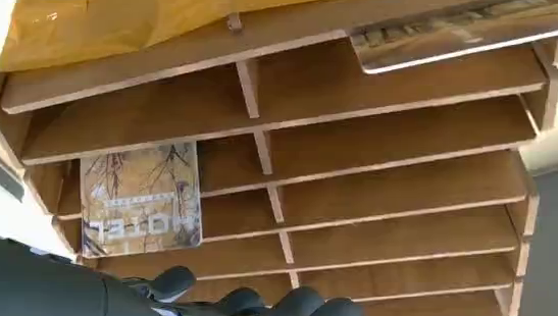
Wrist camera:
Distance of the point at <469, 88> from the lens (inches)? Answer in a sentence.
The depth of the point at <469, 88> is 6.5 in.
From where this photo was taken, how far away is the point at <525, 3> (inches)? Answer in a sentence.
The range from the camera to the point at <525, 3> is 5.5 in.
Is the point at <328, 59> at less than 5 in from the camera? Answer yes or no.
No
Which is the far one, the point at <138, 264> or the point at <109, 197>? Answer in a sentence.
Between the point at <138, 264> and the point at <109, 197>, the one lying at greater depth is the point at <138, 264>.
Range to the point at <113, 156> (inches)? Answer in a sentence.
Seen from the camera, the point at <113, 156> lies at a depth of 7.7 in.
